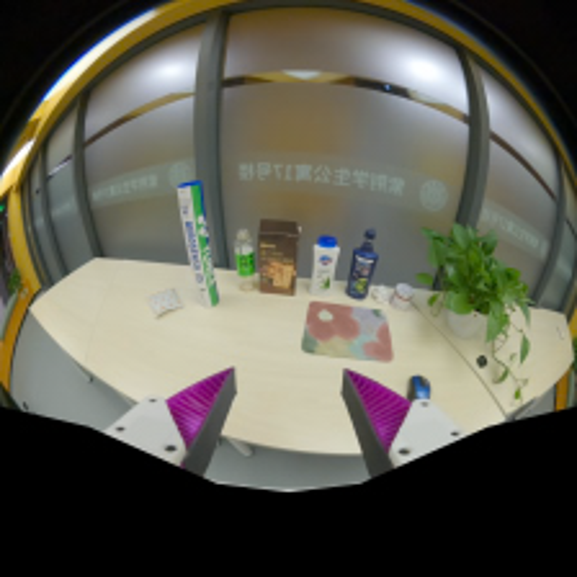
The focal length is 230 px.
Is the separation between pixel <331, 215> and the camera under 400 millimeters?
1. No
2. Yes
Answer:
1
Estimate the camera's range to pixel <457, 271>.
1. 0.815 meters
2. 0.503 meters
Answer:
2
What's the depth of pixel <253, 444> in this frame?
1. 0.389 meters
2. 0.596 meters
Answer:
1
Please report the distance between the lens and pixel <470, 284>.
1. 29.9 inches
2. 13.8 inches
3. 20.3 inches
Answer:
3
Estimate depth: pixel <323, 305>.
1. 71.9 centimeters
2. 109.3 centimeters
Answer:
1
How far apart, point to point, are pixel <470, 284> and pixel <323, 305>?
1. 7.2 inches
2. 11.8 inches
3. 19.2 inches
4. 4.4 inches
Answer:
3
